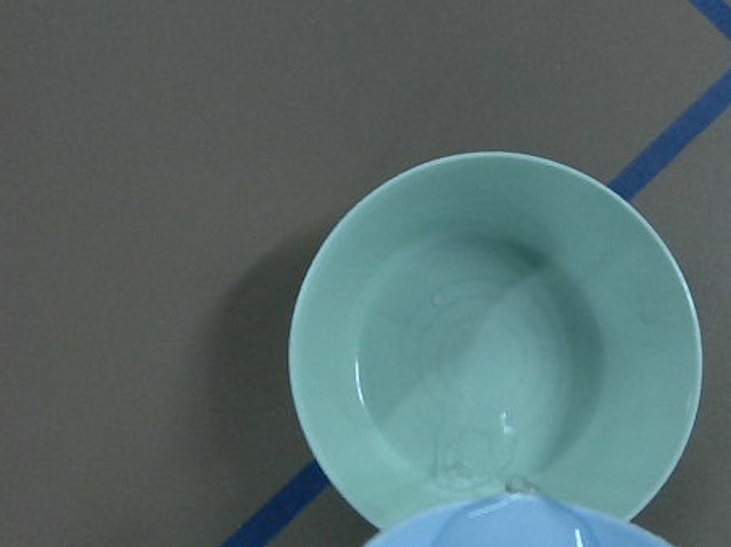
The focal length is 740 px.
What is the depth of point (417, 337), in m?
0.249
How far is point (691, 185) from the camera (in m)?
0.274
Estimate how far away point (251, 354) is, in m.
0.251
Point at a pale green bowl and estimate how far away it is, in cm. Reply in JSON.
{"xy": [496, 329], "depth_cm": 25.2}
